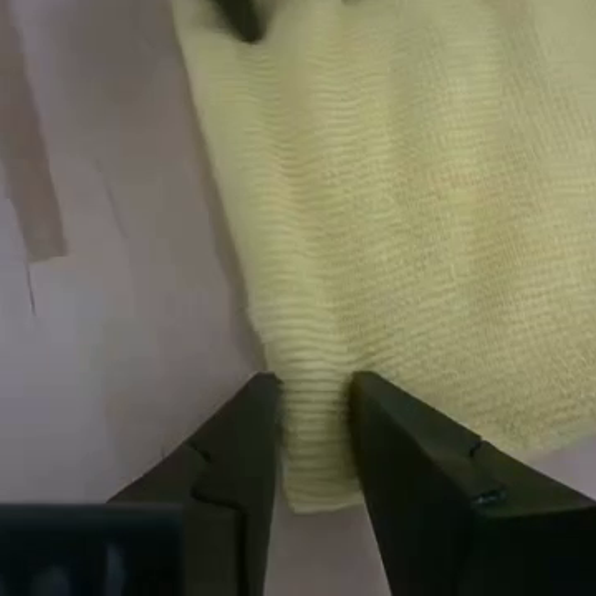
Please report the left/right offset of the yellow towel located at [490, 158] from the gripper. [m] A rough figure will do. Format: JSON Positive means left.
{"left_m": -0.04}
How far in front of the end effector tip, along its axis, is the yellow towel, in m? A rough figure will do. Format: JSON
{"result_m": 0.02}
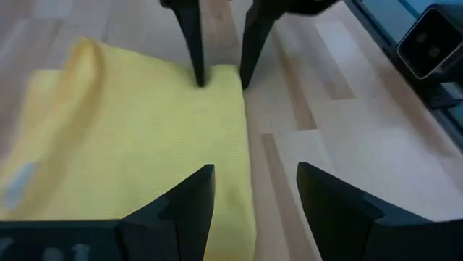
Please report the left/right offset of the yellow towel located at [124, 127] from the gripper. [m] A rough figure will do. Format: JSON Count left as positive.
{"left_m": 0.09}
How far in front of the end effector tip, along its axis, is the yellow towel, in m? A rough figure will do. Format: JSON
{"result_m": 0.06}
